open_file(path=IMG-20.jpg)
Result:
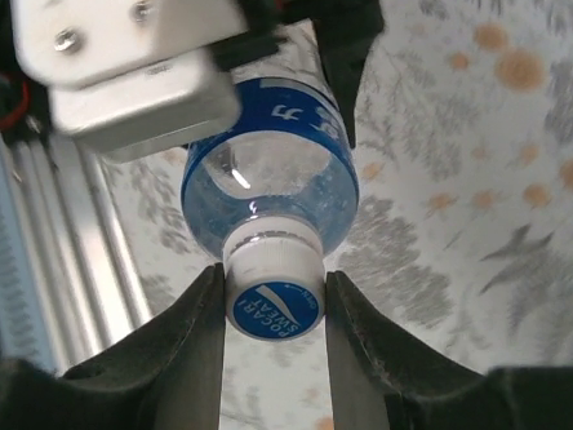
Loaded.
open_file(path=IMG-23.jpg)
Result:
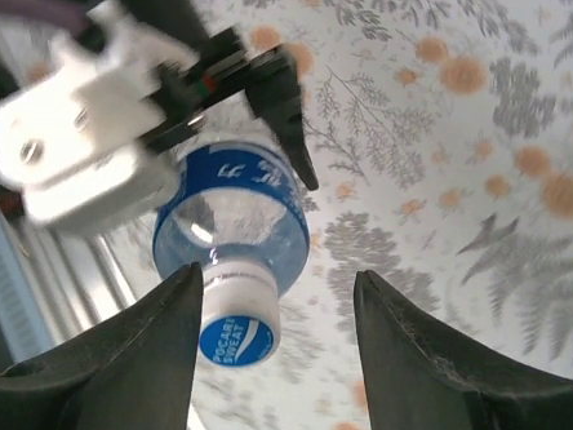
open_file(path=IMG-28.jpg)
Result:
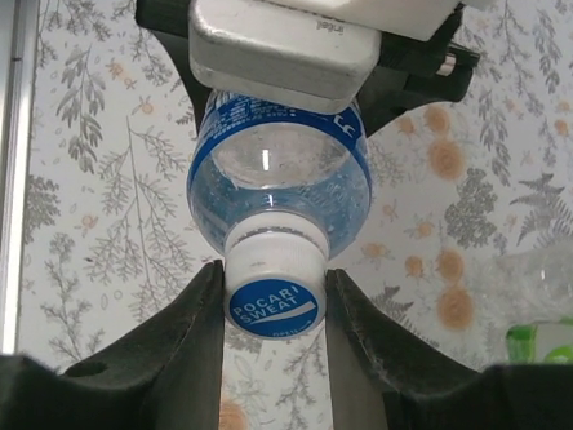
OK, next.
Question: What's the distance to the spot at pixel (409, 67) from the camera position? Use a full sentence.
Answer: The z-distance from the camera to the spot at pixel (409, 67) is 4.9 inches.

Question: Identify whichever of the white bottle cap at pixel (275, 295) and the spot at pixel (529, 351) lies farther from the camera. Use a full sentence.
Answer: Checking the white bottle cap at pixel (275, 295) against the spot at pixel (529, 351), the farther from the camera turns out to be the spot at pixel (529, 351).

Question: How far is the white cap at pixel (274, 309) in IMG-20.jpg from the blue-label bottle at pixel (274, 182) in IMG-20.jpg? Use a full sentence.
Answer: The segment joining the white cap at pixel (274, 309) in IMG-20.jpg and the blue-label bottle at pixel (274, 182) in IMG-20.jpg has a length of 1.9 inches.

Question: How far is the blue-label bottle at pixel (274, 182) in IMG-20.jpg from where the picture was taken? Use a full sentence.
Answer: The distance between the lens and the blue-label bottle at pixel (274, 182) in IMG-20.jpg is 6.7 inches.

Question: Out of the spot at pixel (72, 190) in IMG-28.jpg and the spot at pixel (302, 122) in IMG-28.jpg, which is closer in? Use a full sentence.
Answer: Measured from the camera, the closer of the spot at pixel (72, 190) in IMG-28.jpg and the spot at pixel (302, 122) in IMG-28.jpg is the spot at pixel (302, 122) in IMG-28.jpg.

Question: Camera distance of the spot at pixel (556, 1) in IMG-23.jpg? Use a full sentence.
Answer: The camera sees the spot at pixel (556, 1) in IMG-23.jpg at a depth of 19.6 inches.

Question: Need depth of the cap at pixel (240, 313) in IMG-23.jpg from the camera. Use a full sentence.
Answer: Along the camera's viewing axis, the cap at pixel (240, 313) in IMG-23.jpg is 6.5 inches out.

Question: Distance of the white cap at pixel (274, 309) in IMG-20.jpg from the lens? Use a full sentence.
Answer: The white cap at pixel (274, 309) in IMG-20.jpg is at a depth of 5.4 inches.

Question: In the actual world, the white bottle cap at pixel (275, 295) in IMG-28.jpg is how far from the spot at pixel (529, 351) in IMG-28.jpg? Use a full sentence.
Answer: The distance of the white bottle cap at pixel (275, 295) in IMG-28.jpg from the spot at pixel (529, 351) in IMG-28.jpg is about 14.6 inches.

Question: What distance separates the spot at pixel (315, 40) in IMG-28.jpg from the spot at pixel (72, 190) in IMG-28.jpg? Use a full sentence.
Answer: Between the spot at pixel (315, 40) in IMG-28.jpg and the spot at pixel (72, 190) in IMG-28.jpg, the distance is 13.2 inches.

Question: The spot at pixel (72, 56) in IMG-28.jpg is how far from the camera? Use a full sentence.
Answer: The spot at pixel (72, 56) in IMG-28.jpg is at a depth of 16.5 inches.

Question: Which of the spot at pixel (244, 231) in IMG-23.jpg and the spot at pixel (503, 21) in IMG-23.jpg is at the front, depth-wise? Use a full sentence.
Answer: Depth-wise, of the spot at pixel (244, 231) in IMG-23.jpg and the spot at pixel (503, 21) in IMG-23.jpg, the nearer is the spot at pixel (244, 231) in IMG-23.jpg.

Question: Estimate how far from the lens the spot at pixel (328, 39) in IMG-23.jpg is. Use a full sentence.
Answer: The spot at pixel (328, 39) in IMG-23.jpg appears at a camera distance of 20.8 inches.

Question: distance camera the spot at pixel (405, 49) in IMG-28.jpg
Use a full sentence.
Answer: From the lens, the spot at pixel (405, 49) in IMG-28.jpg is about 4.6 inches away.

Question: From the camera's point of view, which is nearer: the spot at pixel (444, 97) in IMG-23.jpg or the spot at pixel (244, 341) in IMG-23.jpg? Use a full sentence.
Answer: The nearer to the camera, of the spot at pixel (444, 97) in IMG-23.jpg and the spot at pixel (244, 341) in IMG-23.jpg, is the spot at pixel (244, 341) in IMG-23.jpg.

